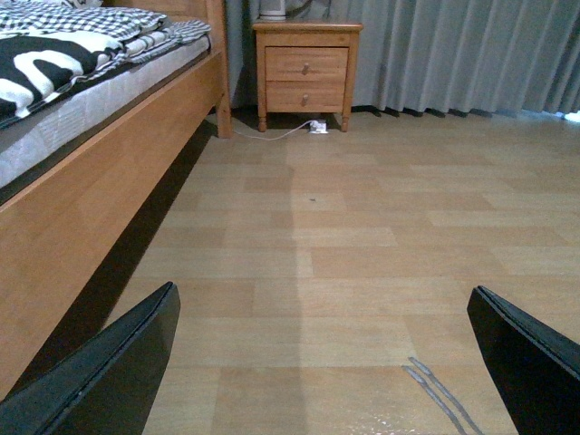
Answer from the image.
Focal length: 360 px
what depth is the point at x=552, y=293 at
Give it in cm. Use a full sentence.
The depth of the point at x=552, y=293 is 84.6 cm.

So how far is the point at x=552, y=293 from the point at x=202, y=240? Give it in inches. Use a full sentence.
In the real scene, the point at x=552, y=293 and the point at x=202, y=240 are separated by 35.1 in, point to point.

